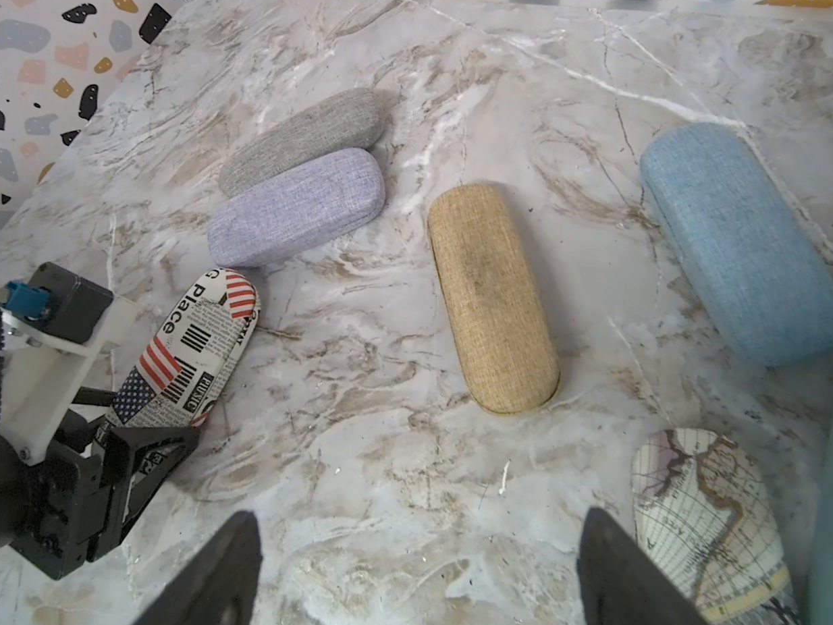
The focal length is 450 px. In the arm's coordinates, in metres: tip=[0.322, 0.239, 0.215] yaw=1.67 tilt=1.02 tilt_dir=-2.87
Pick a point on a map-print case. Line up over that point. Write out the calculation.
Map-print case: pixel (707, 518)
Spot straight below the gripper: (514, 553)
Error right in the picture ≈ 0.094 m
Error up in the picture ≈ 0.013 m
Picture right, in the arm's axes = (cos(yaw), sin(yaw)) = (cos(1.67), sin(1.67)) = (-0.099, 0.995)
Picture up, in the arm's axes = (-sin(yaw), cos(yaw)) = (-0.995, -0.099)
Move = error right × picture right + error up × picture up = 0.094 × (-0.099, 0.995) + 0.013 × (-0.995, -0.099) = (-0.022, 0.092) m
Target = tip + move = (0.322, 0.239) + (-0.022, 0.092) = (0.300, 0.331) m
Length of the move = √((-0.022)² + 0.092²) = 0.095 m
Lined up before the move (within 0.02 m)? 0.095 ≥ 0.02, so no
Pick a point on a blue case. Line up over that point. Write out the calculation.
Blue case: pixel (740, 240)
Spot straight below the gripper: (514, 553)
Error right in the picture ≈ 0.147 m
Error up in the picture ≈ 0.146 m
Picture right, in the arm's axes = (cos(yaw), sin(yaw)) = (cos(1.67), sin(1.67)) = (-0.099, 0.995)
Picture up, in the arm's axes = (-sin(yaw), cos(yaw)) = (-0.995, -0.099)
Move = error right × picture right + error up × picture up = 0.147 × (-0.099, 0.995) + 0.146 × (-0.995, -0.099) = (-0.160, 0.132) m
Target = tip + move = (0.322, 0.239) + (-0.160, 0.132) = (0.162, 0.371) m
Length of the move = √((-0.160)² + 0.132²) = 0.207 m
Lined up before the move (within 0.02 m)? 0.207 ≥ 0.02, so no
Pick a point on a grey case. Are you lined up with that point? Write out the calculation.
Grey case: pixel (304, 138)
Spot straight below the gripper: (514, 553)
Error right in the picture ≈ -0.149 m
Error up in the picture ≈ 0.295 m
Picture right, in the arm's axes = (cos(yaw), sin(yaw)) = (cos(1.67), sin(1.67)) = (-0.099, 0.995)
Picture up, in the arm's axes = (-sin(yaw), cos(yaw)) = (-0.995, -0.099)
Move = error right × picture right + error up × picture up = -0.149 × (-0.099, 0.995) + 0.295 × (-0.995, -0.099) = (-0.279, -0.177) m
Target = tip + move = (0.322, 0.239) + (-0.279, -0.177) = (0.043, 0.062) m
Length of the move = √((-0.279)² + (-0.177)²) = 0.330 m
Lined up (within 0.02 m)? 0.330 ≥ 0.02, so no
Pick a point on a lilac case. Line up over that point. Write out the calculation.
Lilac case: pixel (297, 206)
Spot straight below the gripper: (514, 553)
Error right in the picture ≈ -0.151 m
Error up in the picture ≈ 0.232 m
Picture right, in the arm's axes = (cos(yaw), sin(yaw)) = (cos(1.67), sin(1.67)) = (-0.099, 0.995)
Picture up, in the arm's axes = (-sin(yaw), cos(yaw)) = (-0.995, -0.099)
Move = error right × picture right + error up × picture up = -0.151 × (-0.099, 0.995) + 0.232 × (-0.995, -0.099) = (-0.216, -0.173) m
Target = tip + move = (0.322, 0.239) + (-0.216, -0.173) = (0.106, 0.066) m
Length of the move = √((-0.216)² + (-0.173)²) = 0.277 m
Lined up before the move (within 0.02 m)? 0.277 ≥ 0.02, so no
